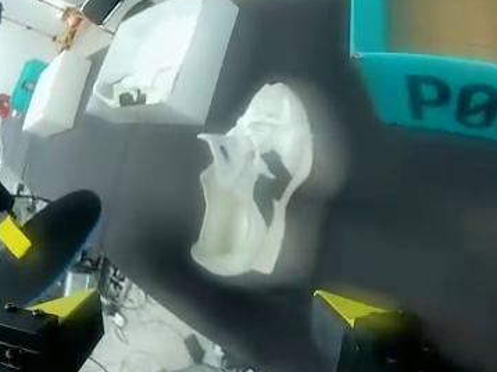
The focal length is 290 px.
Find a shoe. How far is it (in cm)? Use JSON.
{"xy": [251, 179], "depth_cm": 36.0}
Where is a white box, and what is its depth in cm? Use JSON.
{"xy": [168, 50], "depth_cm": 68.1}
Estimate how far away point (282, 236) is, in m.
0.411
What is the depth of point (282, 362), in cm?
36.5
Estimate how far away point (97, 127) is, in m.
0.892
